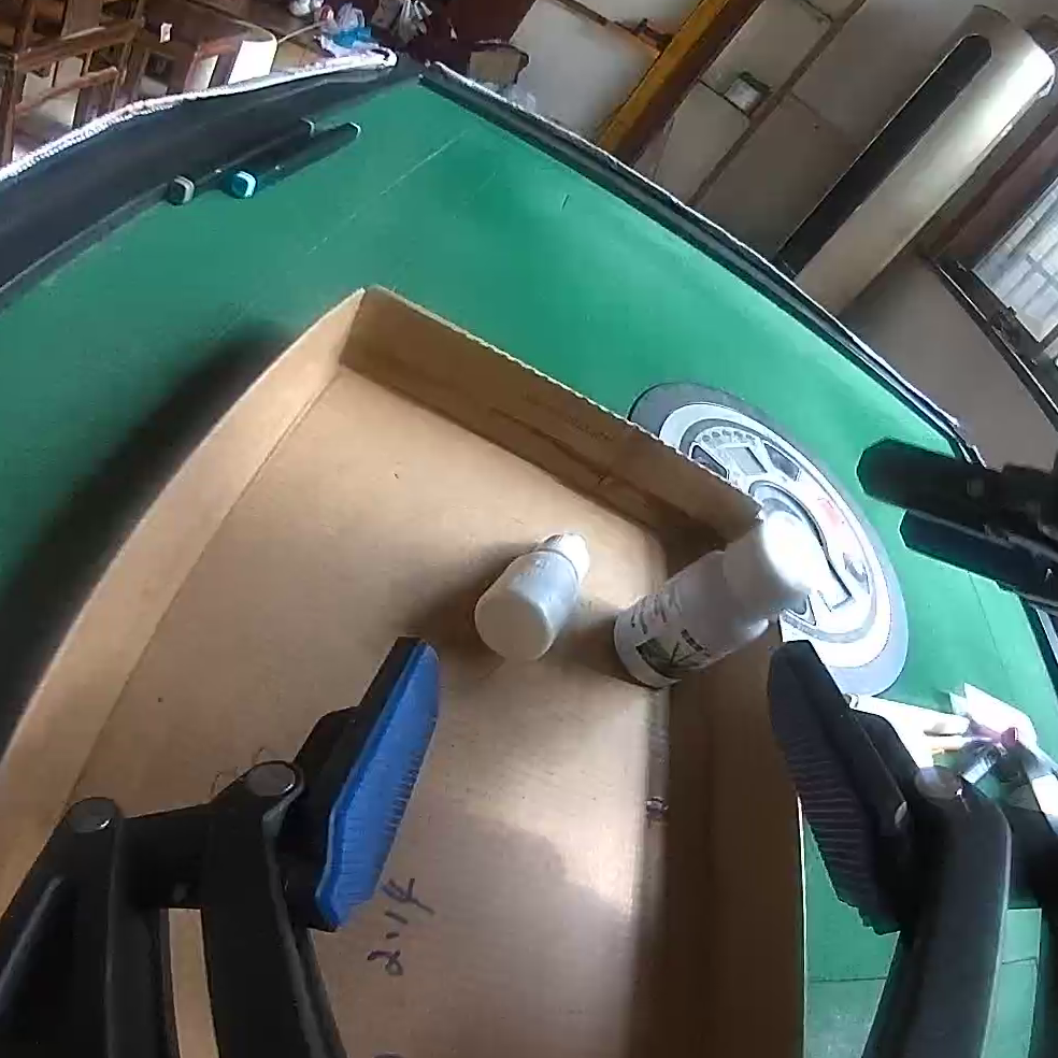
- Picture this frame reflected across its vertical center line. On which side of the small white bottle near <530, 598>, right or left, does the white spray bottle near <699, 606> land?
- left
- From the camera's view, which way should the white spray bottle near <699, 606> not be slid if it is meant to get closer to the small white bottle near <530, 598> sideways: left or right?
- right
